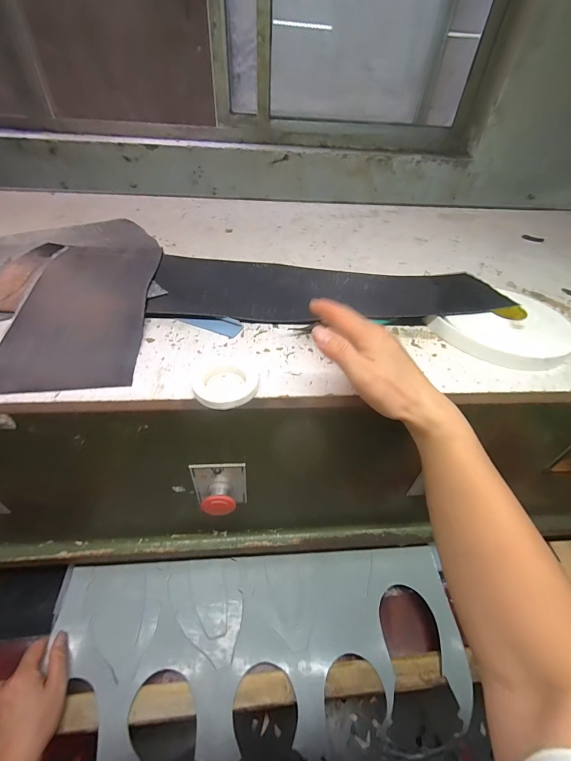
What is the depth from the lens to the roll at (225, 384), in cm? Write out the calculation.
Opposite edges: (192, 386), (258, 386)
True span across the view ~ 6.4 cm
Apparent span = 258 - 192 = 66 px
Focal length ~ 330 px
Depth = focal length * true span / apparent span = 330 * 6.4 / 66 = 32.0 cm
